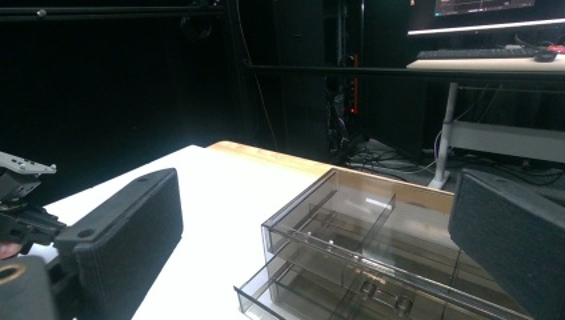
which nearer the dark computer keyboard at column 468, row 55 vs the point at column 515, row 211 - The point at column 515, row 211.
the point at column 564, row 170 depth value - 1.74 m.
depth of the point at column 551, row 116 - 1.65 m.
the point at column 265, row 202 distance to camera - 0.48 m.
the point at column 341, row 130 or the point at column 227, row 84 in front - The point at column 227, row 84.
